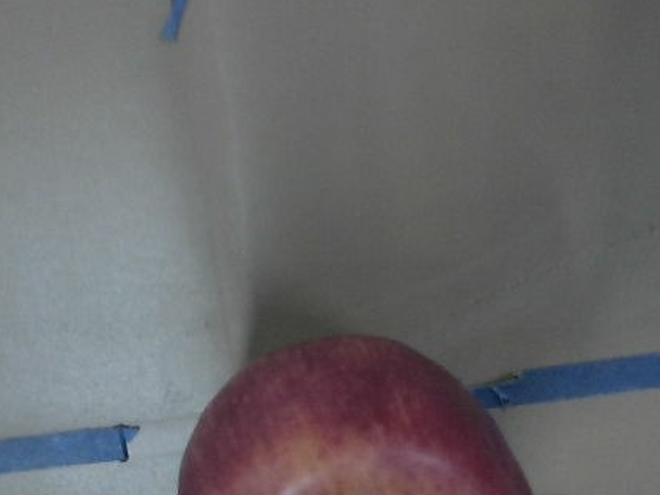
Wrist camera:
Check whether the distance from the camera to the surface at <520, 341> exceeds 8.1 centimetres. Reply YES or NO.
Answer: YES
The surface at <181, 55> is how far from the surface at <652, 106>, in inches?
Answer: Around 4 inches
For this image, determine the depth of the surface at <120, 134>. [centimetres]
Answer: Around 18 centimetres
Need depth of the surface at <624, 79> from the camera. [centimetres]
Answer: Around 18 centimetres
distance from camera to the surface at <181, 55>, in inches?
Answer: Around 7 inches
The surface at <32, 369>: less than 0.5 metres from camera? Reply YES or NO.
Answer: YES
